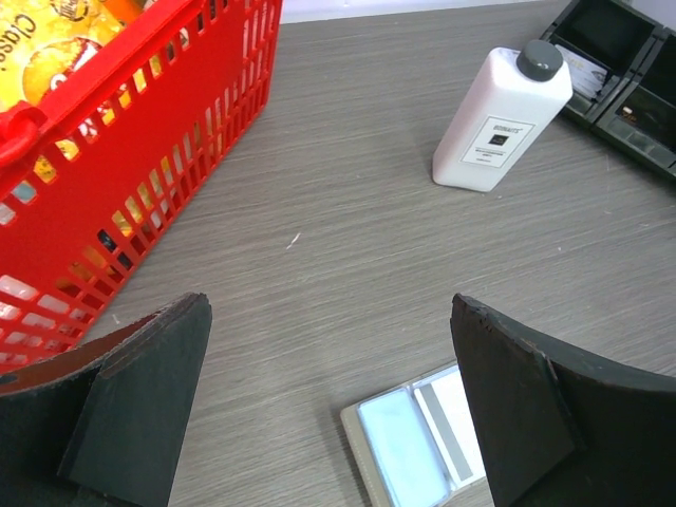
Input: Please identify which of the spot at pixel (128, 43) and the card holder @ (372, 457) is nearest the camera. Tell me briefly.
Output: Closer: the spot at pixel (128, 43)
Input: Is the spot at pixel (70, 389) at a shallower depth than the spot at pixel (658, 31)?
Output: Yes.
Input: Find which of the spot at pixel (440, 99) and the spot at pixel (105, 152) lies farther from the camera. Tell me briefly.
Output: The spot at pixel (440, 99) is more distant.
Input: Report the depth value at the spot at pixel (206, 223). I need it in centimetres. Tell me briefly.
Output: 43.5 centimeters from the camera.
Input: Let me know the depth of the spot at pixel (365, 268). I need it in centimetres. Tell me briefly.
Output: Around 43.9 centimeters.
Input: Estimate the distance that separates the spot at pixel (206, 223) and the spot at pixel (128, 43). I need it in centimetres. Tell me briefly.
Output: It's about 22.8 centimeters.
